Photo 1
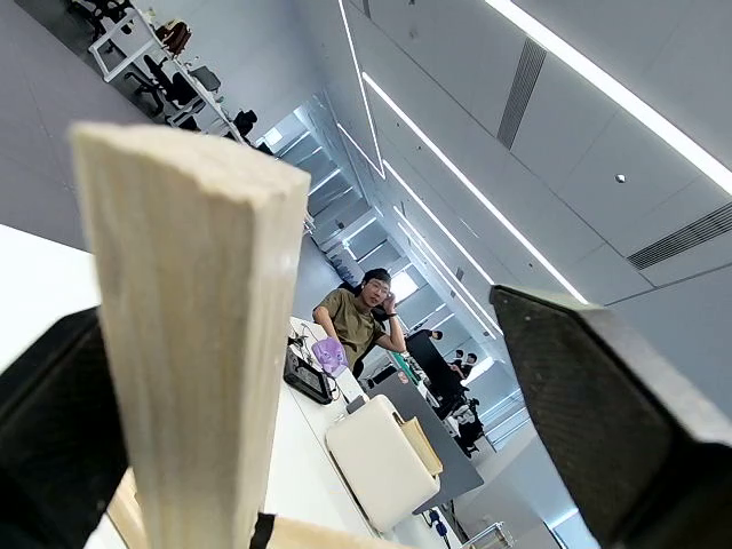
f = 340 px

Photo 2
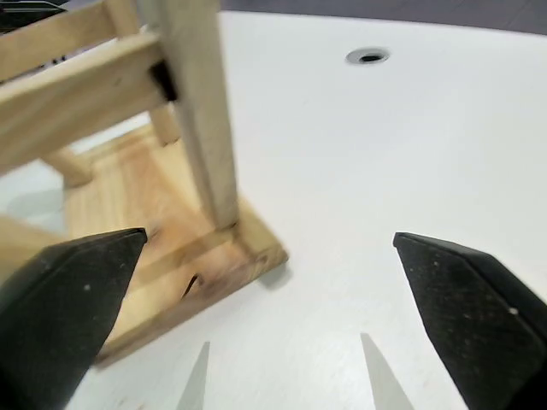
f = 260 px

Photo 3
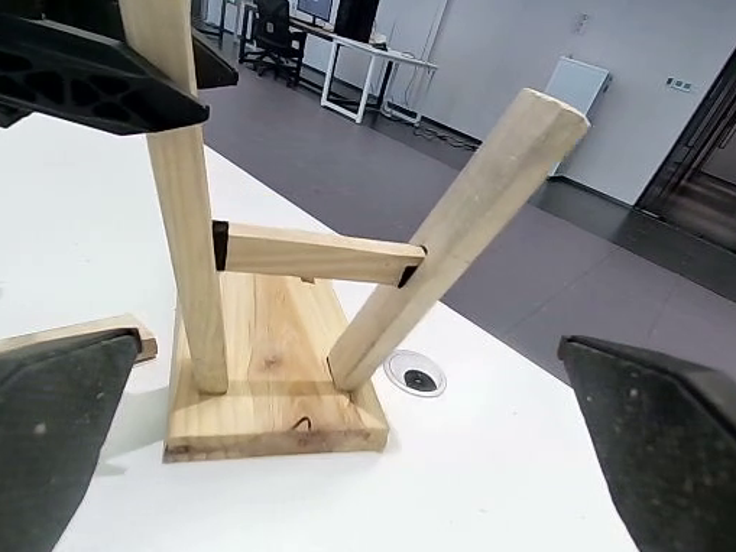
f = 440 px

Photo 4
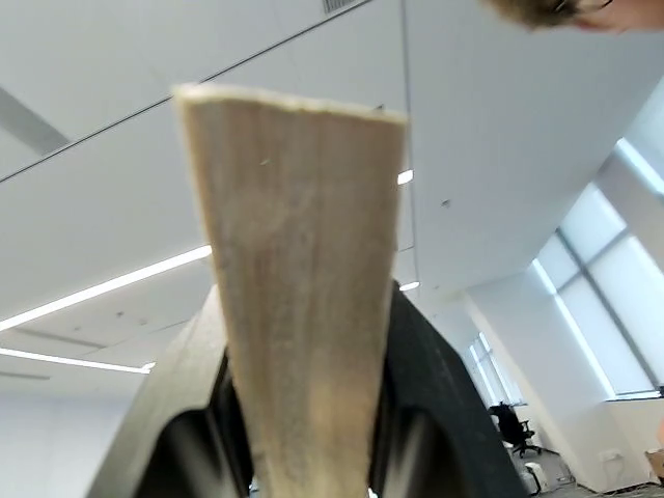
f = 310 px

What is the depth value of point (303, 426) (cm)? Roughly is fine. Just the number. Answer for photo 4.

6

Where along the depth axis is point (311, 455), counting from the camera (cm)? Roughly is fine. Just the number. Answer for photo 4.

7

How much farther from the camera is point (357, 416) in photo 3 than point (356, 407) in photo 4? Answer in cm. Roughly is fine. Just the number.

22

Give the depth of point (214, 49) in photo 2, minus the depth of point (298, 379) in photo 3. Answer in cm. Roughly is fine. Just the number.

-21

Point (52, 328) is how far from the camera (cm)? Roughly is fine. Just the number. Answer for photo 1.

6

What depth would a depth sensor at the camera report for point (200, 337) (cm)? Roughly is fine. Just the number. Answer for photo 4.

6

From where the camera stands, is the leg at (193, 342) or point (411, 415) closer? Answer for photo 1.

leg at (193, 342)

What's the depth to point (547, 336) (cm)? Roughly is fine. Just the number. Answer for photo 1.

7

